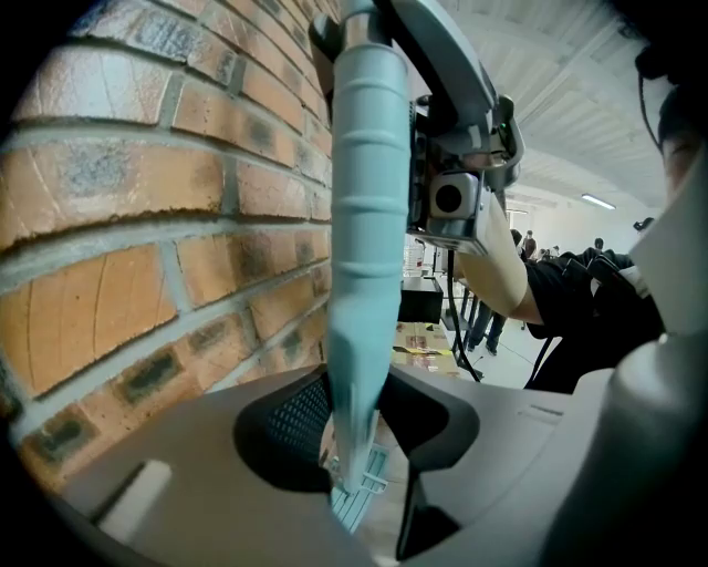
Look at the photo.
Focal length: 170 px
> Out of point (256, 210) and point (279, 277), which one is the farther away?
point (279, 277)
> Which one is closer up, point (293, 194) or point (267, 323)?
point (267, 323)
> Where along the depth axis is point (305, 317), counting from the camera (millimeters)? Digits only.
233
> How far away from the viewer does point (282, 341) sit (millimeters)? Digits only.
185
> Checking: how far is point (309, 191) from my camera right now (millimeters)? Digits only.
218
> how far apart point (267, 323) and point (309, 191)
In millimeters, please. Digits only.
186
